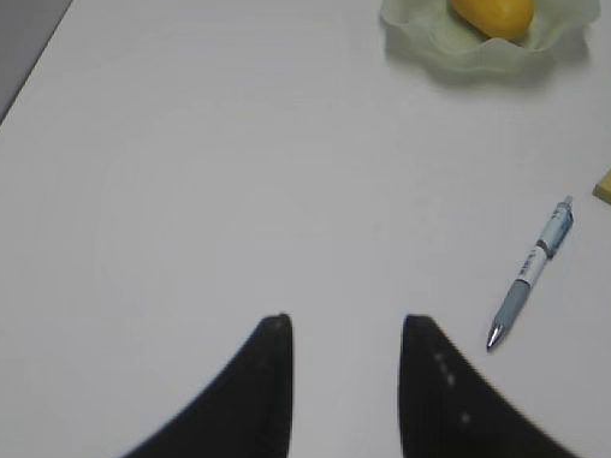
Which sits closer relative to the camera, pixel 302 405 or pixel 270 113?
pixel 302 405

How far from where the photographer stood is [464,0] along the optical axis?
0.570m

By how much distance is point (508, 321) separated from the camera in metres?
0.382

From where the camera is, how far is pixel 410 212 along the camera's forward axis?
1.482 ft

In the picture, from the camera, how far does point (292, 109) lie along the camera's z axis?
534mm

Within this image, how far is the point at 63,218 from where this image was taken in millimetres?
467

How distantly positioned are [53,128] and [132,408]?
0.925 feet

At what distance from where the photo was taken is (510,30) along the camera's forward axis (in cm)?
54.5

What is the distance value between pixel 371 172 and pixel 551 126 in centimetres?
16.6

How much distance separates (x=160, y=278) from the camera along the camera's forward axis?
1.403 feet

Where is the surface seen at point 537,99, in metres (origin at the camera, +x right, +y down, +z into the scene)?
(0.210, -0.118, 0.525)

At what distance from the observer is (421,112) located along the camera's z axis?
523 mm

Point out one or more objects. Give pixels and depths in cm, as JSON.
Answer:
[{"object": "pen", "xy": [533, 272], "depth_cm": 40.4}]

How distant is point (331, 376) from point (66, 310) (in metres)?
0.186

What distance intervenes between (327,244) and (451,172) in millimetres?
124

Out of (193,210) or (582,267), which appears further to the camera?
(193,210)

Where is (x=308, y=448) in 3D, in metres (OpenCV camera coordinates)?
(0.002, 0.126, 0.349)

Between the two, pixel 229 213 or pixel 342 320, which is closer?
pixel 342 320
